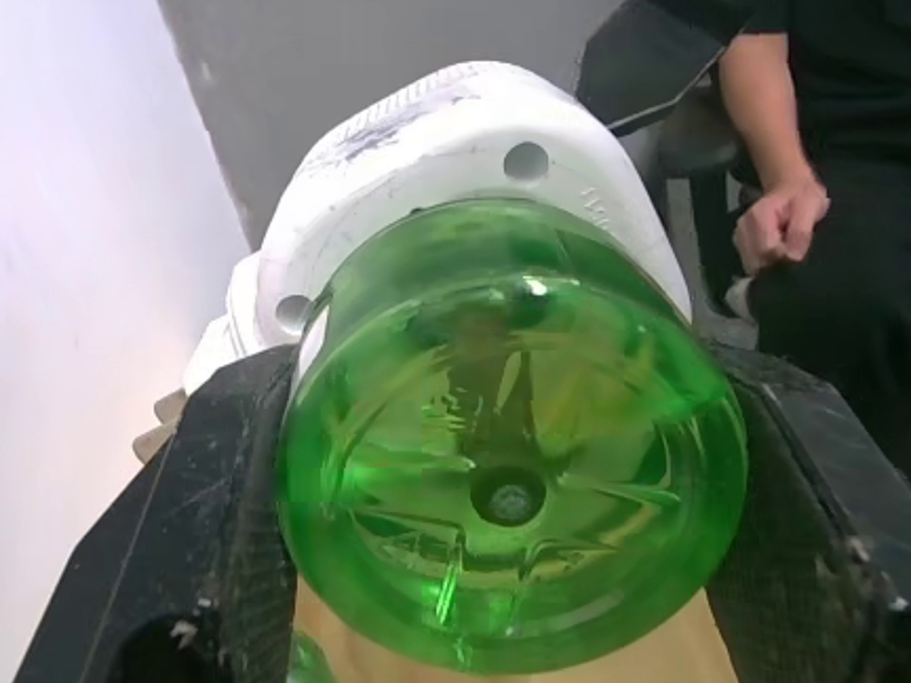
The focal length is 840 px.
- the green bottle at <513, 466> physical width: 40 millimetres
